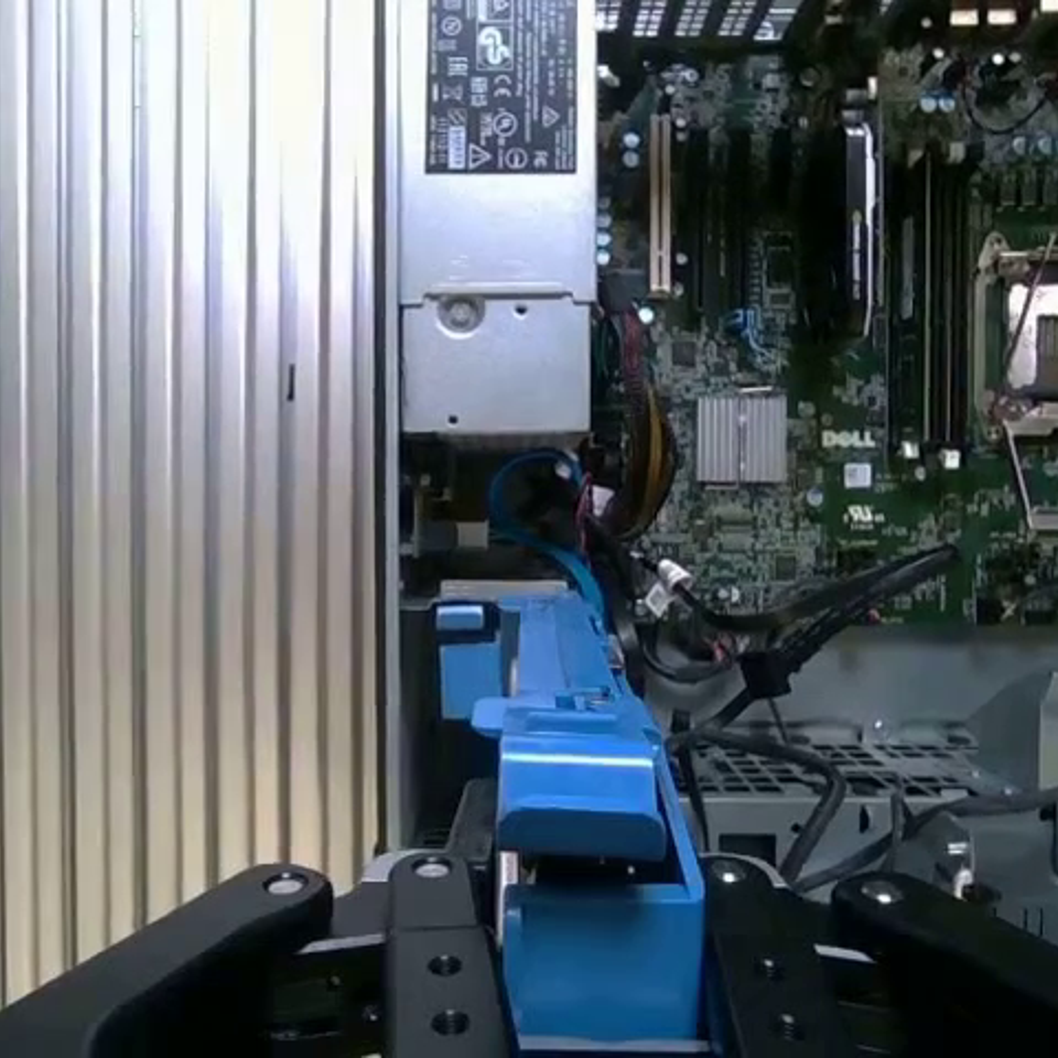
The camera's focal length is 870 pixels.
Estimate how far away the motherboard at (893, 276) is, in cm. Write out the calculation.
Physical size ~ 27.6 cm
Opposite edges: (893, 47), (893, 620)
Size in the image = 620 - 47 = 573 px
Distance = focal length * physical size / size in the image = 870 * 27.6 / 573 = 41.9 cm
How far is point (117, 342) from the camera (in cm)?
45.6
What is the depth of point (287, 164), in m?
0.454
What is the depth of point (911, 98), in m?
0.413
